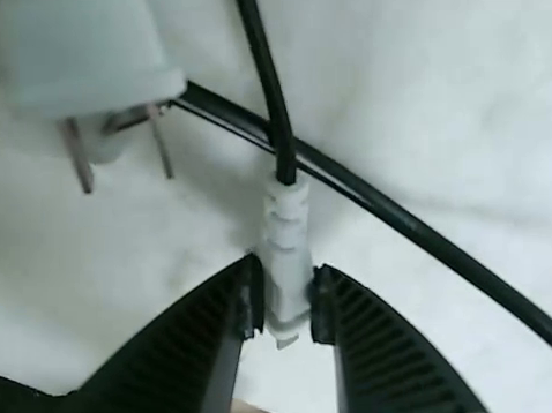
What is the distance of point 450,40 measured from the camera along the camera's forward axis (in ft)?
0.285

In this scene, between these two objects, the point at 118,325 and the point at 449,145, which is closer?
the point at 449,145

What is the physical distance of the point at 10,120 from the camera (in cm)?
10.8

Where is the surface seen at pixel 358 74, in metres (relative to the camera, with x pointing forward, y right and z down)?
(0.094, 0.015, -0.024)

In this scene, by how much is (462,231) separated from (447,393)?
42 millimetres

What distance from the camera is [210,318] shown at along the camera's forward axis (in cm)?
10.7

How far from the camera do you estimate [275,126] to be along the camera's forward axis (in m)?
0.102

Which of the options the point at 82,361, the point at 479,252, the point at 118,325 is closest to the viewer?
the point at 479,252

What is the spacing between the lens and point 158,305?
15.9 centimetres

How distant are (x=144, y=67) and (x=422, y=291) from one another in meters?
0.092

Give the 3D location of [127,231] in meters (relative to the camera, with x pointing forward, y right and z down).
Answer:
(0.137, -0.038, 0.006)

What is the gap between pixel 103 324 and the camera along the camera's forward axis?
17.3 centimetres

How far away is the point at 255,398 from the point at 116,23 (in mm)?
155

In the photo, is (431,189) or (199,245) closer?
(431,189)

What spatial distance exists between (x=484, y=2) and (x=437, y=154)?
0.030 metres

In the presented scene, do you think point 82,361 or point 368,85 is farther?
point 82,361

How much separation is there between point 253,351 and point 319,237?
6.2 cm

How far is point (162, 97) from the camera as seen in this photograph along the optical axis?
0.255ft

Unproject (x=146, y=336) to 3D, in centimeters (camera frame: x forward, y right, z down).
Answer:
(10.1, -2.5, 2.5)

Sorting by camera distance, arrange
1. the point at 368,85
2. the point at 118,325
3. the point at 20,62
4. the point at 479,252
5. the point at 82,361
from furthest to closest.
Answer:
the point at 82,361 → the point at 118,325 → the point at 479,252 → the point at 368,85 → the point at 20,62

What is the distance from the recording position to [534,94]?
3.58 inches

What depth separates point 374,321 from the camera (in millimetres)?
106

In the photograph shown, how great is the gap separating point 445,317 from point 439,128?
0.063m
